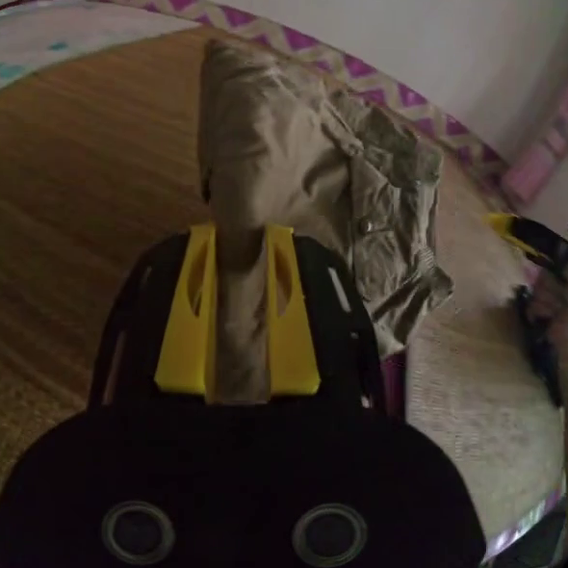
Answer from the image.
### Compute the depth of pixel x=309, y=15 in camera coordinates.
1063 mm.

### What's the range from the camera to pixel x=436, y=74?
1295 mm.

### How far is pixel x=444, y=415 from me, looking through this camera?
456 mm.

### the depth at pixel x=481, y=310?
715 mm.

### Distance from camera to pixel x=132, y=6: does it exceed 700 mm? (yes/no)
Yes.

